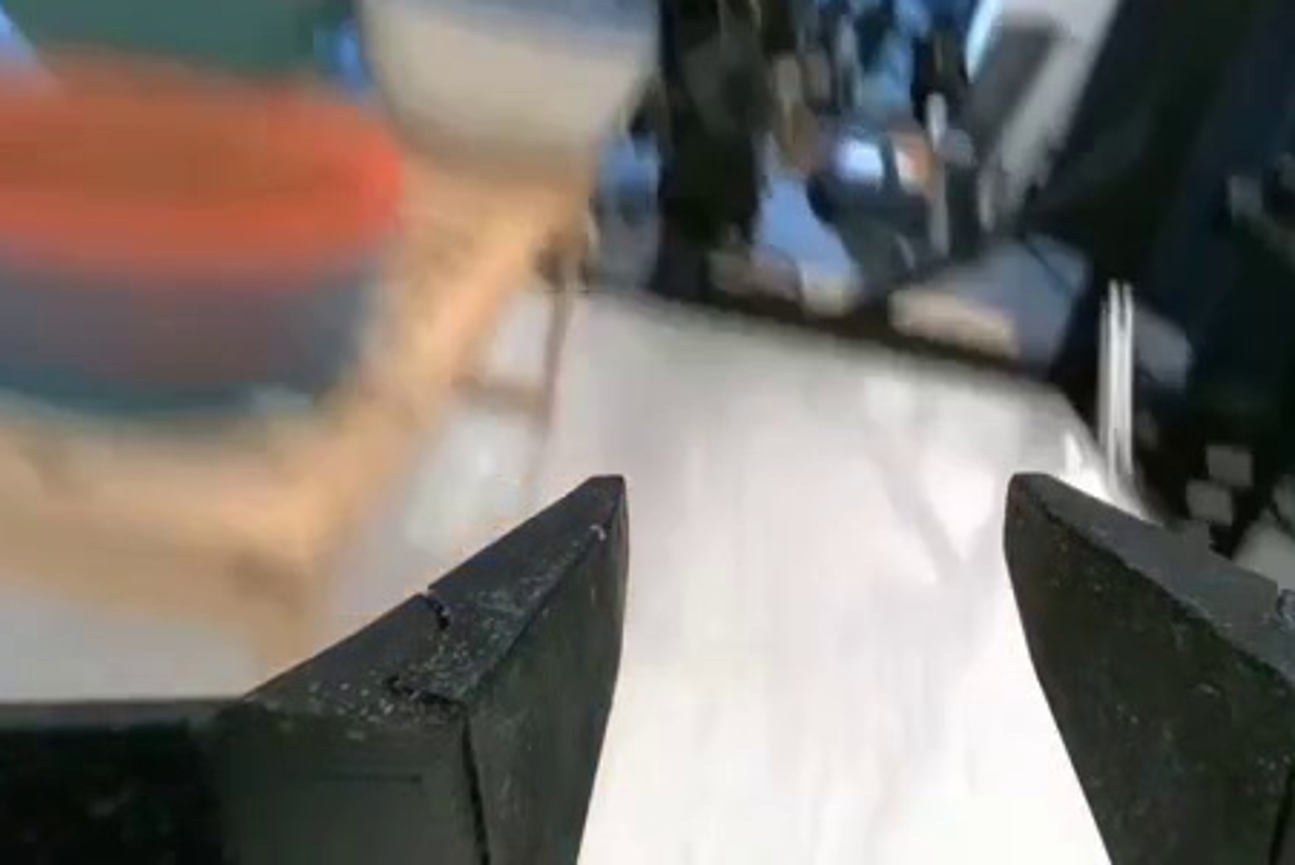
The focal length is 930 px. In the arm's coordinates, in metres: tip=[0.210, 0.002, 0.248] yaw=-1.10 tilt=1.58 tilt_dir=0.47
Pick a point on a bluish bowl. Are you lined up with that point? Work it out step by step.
Bluish bowl: at (96, 311)
Spot straight below the gripper: below the picture
Offset right in the picture: about -0.146 m
Offset up in the picture: about 0.097 m
Picture right, in the arm's axes = (cos(yaw), sin(yaw)) = (cos(-1.10), sin(-1.10)) = (0.454, -0.891)
Picture up, in the arm's axes = (-sin(yaw), cos(yaw)) = (0.891, 0.454)
Move = offset right * picture right + offset up * picture up = -0.146 * (0.454, -0.891) + 0.097 * (0.891, 0.454) = (0.020, 0.174) m
Goal = tip + move = (0.210, 0.002) + (0.020, 0.174) = (0.230, 0.176) m
Length of the move = sqrt(0.020^2 + 0.174^2) = 0.175 m
Lined up (within 0.02 m)? 0.175 >= 0.02, so no
